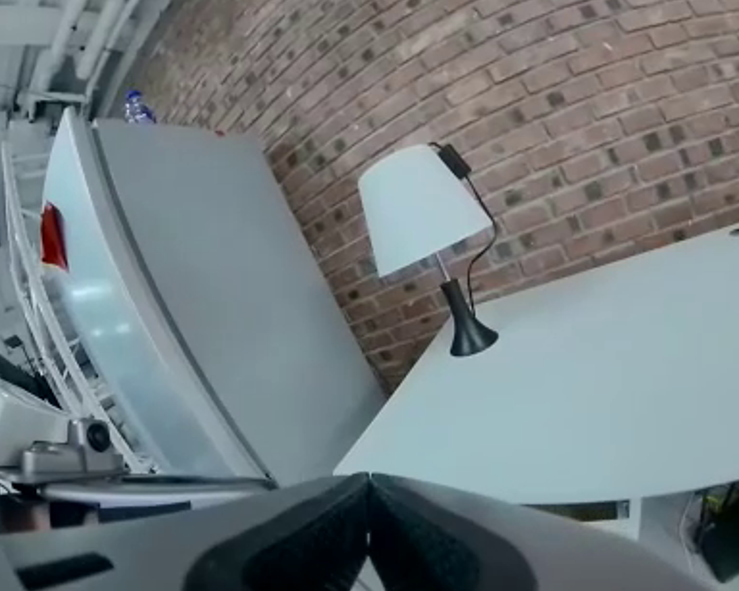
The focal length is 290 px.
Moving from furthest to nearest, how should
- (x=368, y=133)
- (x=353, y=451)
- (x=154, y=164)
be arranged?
(x=368, y=133) → (x=154, y=164) → (x=353, y=451)

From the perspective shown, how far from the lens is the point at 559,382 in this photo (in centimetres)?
32.6

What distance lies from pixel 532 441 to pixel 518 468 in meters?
0.04

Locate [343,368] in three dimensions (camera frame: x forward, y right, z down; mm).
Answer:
(823, -75, 210)

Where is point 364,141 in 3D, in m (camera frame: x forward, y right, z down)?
(0.793, -0.013, -0.435)

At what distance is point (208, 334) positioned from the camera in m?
0.51

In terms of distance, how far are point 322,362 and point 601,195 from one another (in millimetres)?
817

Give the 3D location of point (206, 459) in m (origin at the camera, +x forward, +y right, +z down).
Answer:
(0.483, -0.325, 0.318)

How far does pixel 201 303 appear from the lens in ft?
1.71

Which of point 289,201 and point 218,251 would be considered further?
point 289,201

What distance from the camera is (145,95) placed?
1.10 metres

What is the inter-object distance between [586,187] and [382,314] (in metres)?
0.66

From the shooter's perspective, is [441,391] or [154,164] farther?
[154,164]

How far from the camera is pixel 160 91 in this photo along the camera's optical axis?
1.05 metres

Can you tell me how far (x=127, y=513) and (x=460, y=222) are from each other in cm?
45.7

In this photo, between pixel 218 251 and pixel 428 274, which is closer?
pixel 218 251

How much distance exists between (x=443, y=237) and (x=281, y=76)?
84.0 centimetres

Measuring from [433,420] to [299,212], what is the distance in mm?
785

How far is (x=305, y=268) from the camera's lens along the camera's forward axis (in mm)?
842

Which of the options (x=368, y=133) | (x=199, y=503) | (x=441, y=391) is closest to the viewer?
(x=199, y=503)

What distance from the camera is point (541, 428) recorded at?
270mm

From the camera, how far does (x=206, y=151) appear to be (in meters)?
0.67

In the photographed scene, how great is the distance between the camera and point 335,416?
717 mm
